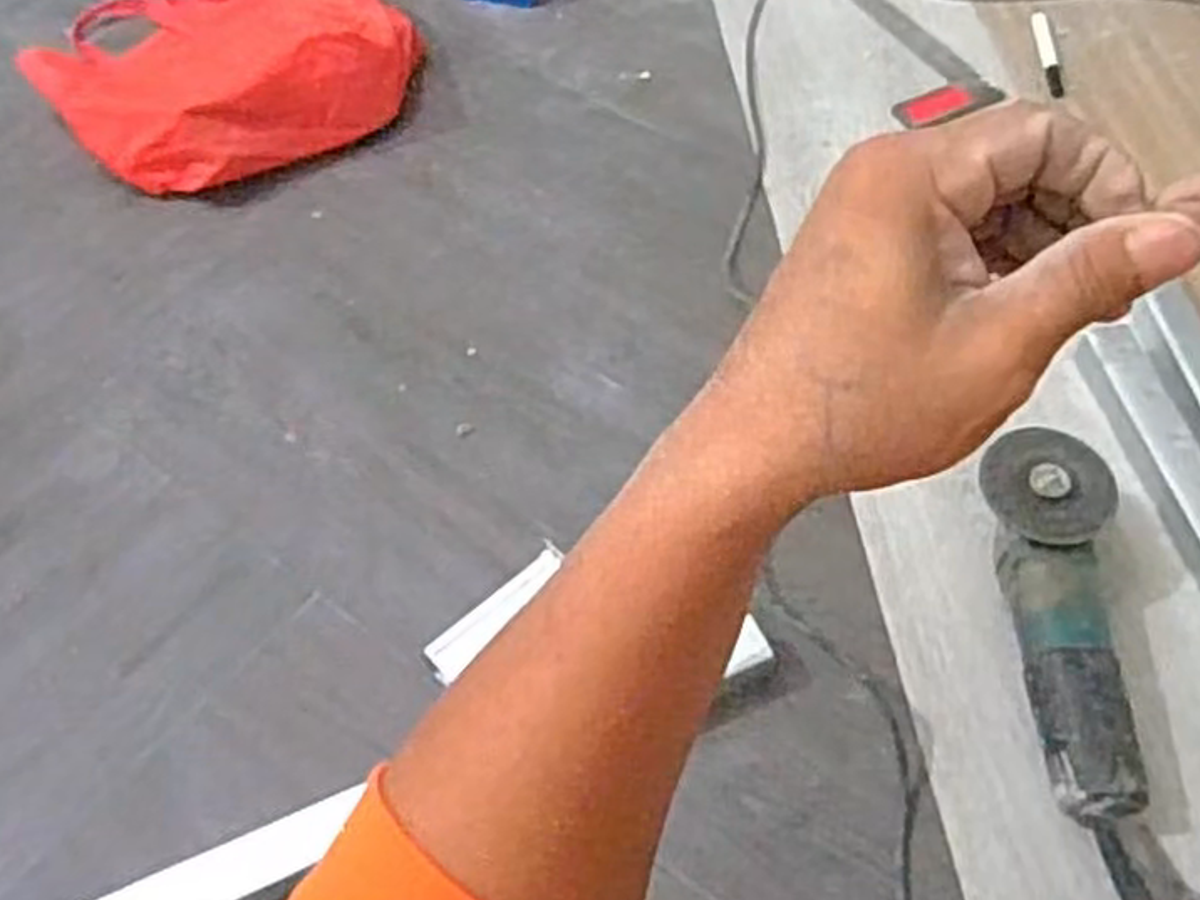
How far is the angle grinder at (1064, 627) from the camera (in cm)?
84.5
